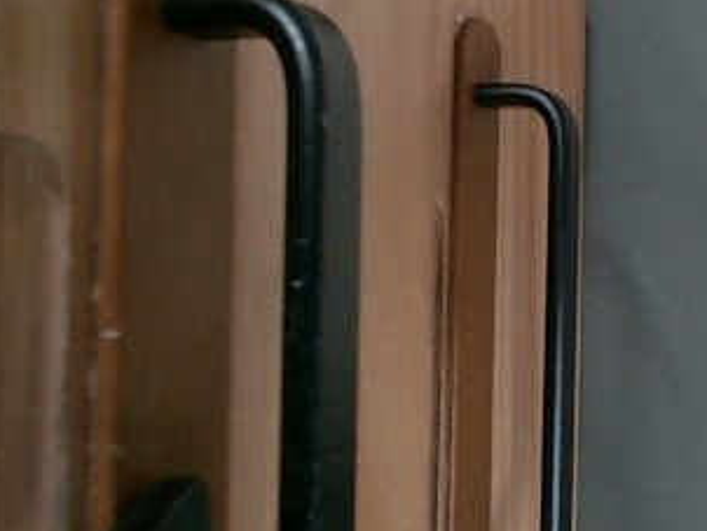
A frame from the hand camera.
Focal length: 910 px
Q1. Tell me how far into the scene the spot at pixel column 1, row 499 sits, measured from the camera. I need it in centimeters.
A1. 14.3 cm

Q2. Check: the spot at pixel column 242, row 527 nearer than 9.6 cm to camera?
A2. No

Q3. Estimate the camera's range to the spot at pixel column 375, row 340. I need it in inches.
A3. 9.3 in

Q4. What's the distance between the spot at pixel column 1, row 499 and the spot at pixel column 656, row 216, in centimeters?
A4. 30.9 cm

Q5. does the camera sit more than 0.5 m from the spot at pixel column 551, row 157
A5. No

